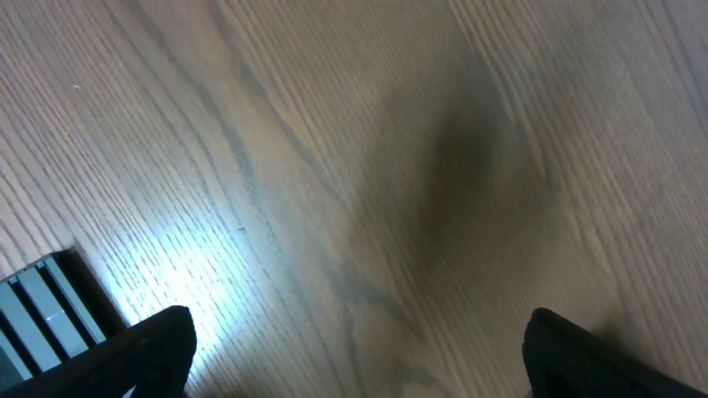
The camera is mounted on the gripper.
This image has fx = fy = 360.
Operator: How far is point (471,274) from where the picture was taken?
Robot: Around 33.2 centimetres.
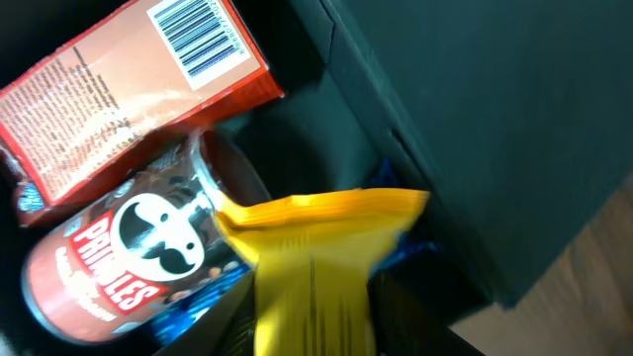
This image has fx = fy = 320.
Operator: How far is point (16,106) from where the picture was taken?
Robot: Around 14.4 centimetres.
